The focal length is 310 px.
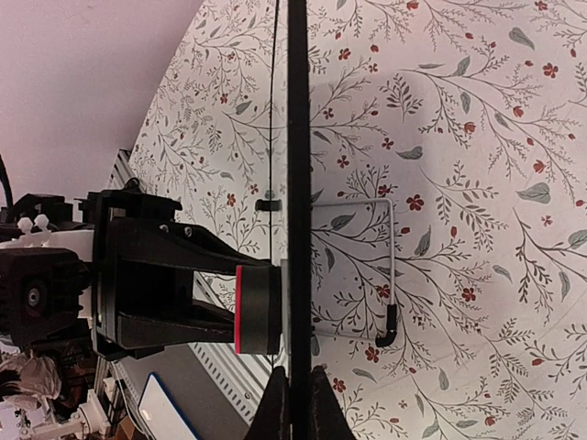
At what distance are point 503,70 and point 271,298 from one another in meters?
0.303

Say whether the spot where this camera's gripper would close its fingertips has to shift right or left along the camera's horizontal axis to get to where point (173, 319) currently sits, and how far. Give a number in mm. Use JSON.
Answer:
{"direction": "left", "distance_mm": 63}

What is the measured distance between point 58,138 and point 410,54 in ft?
2.343

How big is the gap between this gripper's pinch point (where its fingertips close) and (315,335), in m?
0.275

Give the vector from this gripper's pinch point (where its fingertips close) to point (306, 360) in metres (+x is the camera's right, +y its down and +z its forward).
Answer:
(0.002, -0.016, -0.018)

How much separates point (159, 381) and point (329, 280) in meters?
0.482

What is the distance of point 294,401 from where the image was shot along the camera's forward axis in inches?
2.90

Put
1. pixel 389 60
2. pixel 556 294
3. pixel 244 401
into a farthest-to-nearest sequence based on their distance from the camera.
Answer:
pixel 244 401 > pixel 389 60 > pixel 556 294

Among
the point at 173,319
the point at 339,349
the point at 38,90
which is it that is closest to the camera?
the point at 173,319

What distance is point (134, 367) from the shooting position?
25.01 inches

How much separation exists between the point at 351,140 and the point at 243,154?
16.3 cm

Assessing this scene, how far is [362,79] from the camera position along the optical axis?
0.327 m

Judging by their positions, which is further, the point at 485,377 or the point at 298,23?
the point at 485,377

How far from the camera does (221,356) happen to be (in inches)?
17.59

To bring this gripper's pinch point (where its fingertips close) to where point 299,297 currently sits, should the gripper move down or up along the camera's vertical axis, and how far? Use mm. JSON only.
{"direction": "up", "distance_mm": 33}

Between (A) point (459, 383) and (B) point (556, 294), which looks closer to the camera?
(B) point (556, 294)

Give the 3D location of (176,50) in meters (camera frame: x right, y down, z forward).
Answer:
(-0.268, -0.378, 0.603)

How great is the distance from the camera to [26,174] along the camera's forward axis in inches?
21.44

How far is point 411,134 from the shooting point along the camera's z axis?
0.296 metres

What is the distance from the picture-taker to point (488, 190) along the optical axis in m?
0.252

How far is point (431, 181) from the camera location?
0.933 feet

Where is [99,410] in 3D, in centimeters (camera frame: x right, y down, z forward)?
(-62.5, 61.3, 73.2)

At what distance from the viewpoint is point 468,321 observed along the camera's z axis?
257 millimetres

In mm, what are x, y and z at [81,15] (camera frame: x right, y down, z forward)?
(-413, -392, 415)

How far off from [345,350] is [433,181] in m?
0.207

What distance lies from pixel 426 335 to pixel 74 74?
0.751 metres
